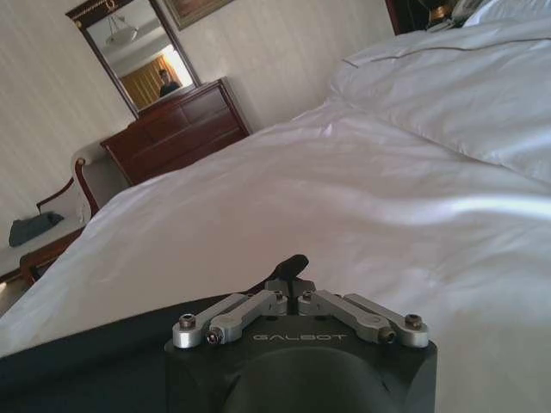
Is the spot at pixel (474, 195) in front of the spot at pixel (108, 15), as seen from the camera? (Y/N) Y
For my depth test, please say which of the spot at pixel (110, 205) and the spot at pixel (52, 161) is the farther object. spot at pixel (52, 161)
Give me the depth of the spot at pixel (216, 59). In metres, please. 3.04
